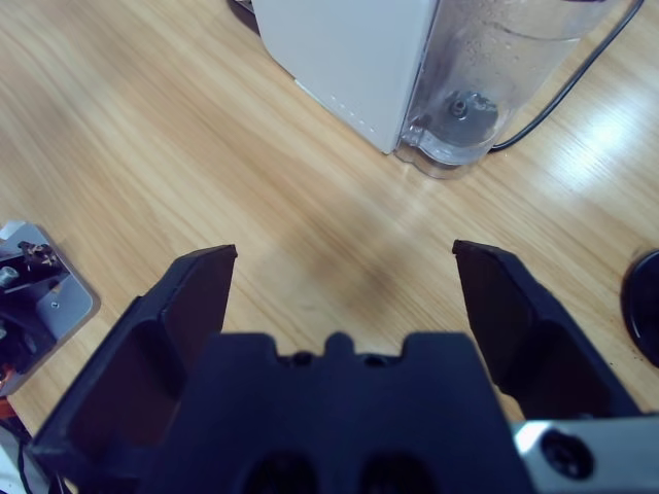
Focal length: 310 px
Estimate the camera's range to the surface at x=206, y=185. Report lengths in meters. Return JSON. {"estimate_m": 0.28}
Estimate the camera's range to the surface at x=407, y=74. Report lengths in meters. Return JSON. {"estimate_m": 0.20}
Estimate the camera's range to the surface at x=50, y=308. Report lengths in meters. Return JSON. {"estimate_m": 0.25}
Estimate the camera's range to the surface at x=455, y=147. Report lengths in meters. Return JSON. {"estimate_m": 0.24}
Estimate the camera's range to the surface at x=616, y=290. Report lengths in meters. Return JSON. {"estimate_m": 0.26}
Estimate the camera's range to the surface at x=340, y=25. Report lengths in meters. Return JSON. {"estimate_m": 0.21}
